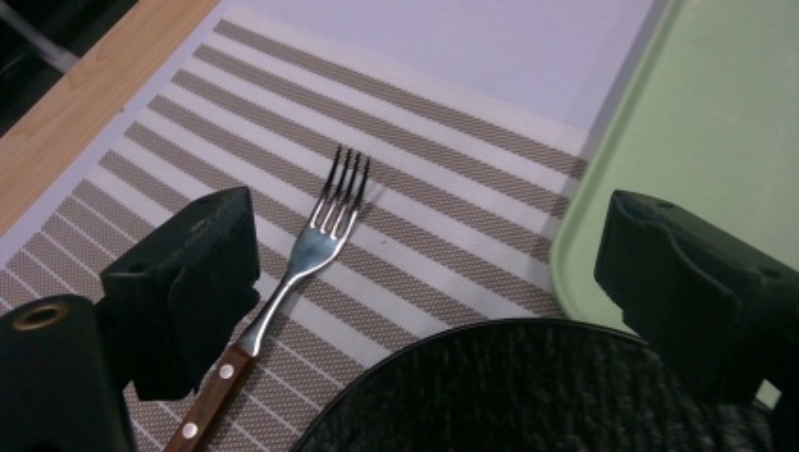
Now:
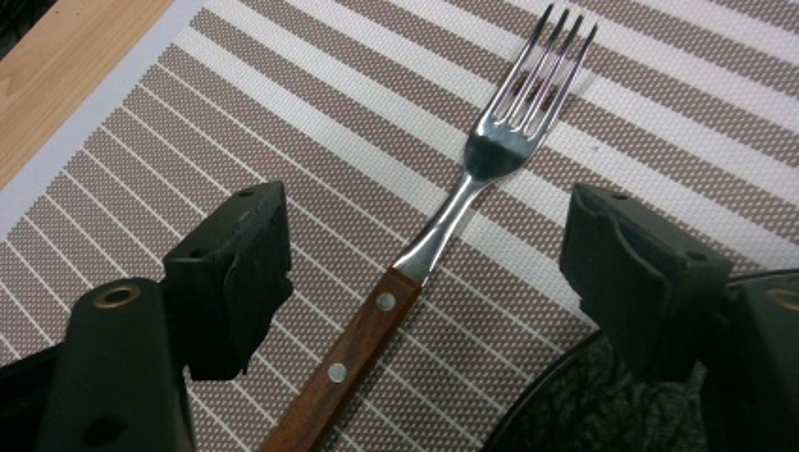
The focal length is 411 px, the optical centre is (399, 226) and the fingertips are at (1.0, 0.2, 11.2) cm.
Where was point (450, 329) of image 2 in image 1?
[281, 388]
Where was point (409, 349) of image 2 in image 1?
[251, 406]
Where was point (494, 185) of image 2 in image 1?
[314, 274]
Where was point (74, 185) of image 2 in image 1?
out of view
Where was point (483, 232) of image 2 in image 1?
[305, 311]
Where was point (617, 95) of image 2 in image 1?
[399, 201]
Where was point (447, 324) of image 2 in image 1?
[278, 384]
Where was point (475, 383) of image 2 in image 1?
[297, 428]
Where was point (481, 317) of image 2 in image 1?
[302, 376]
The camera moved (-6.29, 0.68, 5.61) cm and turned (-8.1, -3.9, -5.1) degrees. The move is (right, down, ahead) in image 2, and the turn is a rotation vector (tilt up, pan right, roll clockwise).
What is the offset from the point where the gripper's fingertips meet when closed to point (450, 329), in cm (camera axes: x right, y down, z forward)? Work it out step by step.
Match in image 1: (281, 388)
Lens distortion: small
Corrected for the turn = (281, 388) rotated by (8.1, 3.9, 5.1) degrees = (304, 313)
Disparity in x = 304 − 450 = -146 px
Pixels from centre = 304 − 399 = -95 px
Depth = (focal length × move right − pixels from centre × move ahead) / disparity = (411 × (-6.29) − (-95) × 5.61) / (-146) = (-2585.19 − (-532.95)) / (-146) = -2052.24 / (-146) = 14.1 cm
Right of the camera = (x − centre x) × depth / focal length = (450 − 399) × 14.1 / 411 = 1.7 cm
Down from the camera = (y − centre y) × depth / focal length = (329 − 226) × 14.1 / 411 = 3.5 cm
From the fingertips = (right, down, depth) − fingertips = (1.7, 3.5, 14.1) − (1.0, 0.2, 11.2) = (0.7, 3.3, 2.9) cm
If I closed now, would that point be between the fingertips? no
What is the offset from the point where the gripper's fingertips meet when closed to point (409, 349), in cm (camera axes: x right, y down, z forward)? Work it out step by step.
Match in image 1: (251, 406)
Lens distortion: small
Corrected for the turn = (251, 406) rotated by (8.1, 3.9, 5.1) degrees = (276, 326)
Disparity in x = 276 − 409 = -133 px
Pixels from centre = 276 − 399 = -123 px
Depth = (focal length × move right − pixels from centre × move ahead) / disparity = (411 × (-6.29) − (-123) × 5.61) / (-133) = (-2585.19 − (-690.03)) / (-133) = -1895.16 / (-133) = 14.2 cm
Right of the camera = (x − centre x) × depth / focal length = (409 − 399) × 14.2 / 411 = 0.3 cm
Down from the camera = (y − centre y) × depth / focal length = (349 − 226) × 14.2 / 411 = 4.2 cm
From the fingertips = (right, down, depth) − fingertips = (0.3, 4.2, 14.2) − (1.0, 0.2, 11.2) = (-0.7, 4.0, 3.0) cm
If I closed now, would that point be between the fingertips? no
